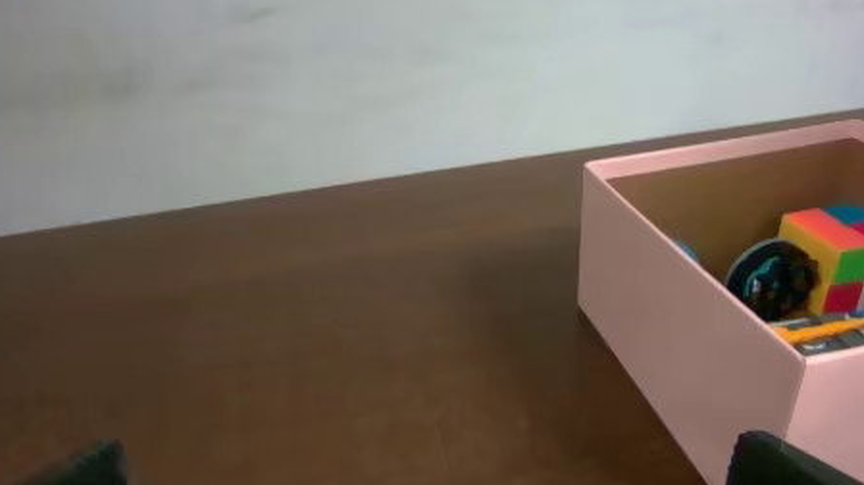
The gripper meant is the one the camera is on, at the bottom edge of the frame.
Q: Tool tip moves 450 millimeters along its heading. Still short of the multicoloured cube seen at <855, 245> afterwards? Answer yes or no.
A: No.
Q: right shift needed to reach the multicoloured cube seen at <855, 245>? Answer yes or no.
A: Yes.
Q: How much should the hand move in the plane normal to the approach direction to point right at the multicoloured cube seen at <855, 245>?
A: Right by 245 millimeters / down by 86 millimeters.
